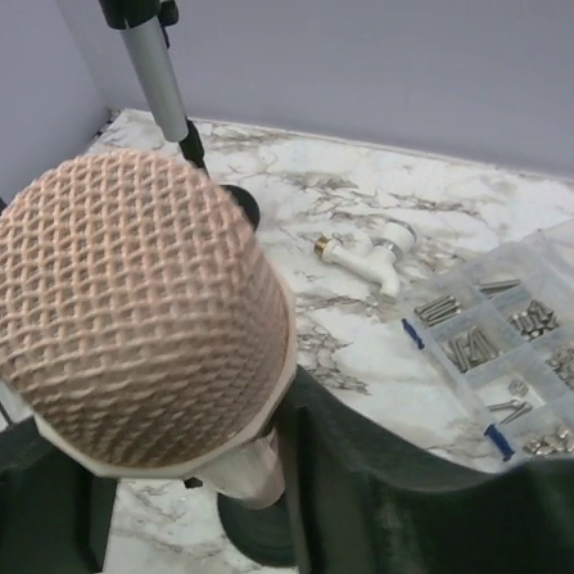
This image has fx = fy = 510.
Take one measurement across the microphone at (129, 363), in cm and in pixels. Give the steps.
Actual size ≈ 5.3 cm
Edge pixels: (118, 477), (152, 154)
Size in pixels = √((152 − 118)² + (477 − 154)²) = 325 px
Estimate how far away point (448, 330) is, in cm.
48.6
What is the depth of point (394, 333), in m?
0.508
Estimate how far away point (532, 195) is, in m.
0.559
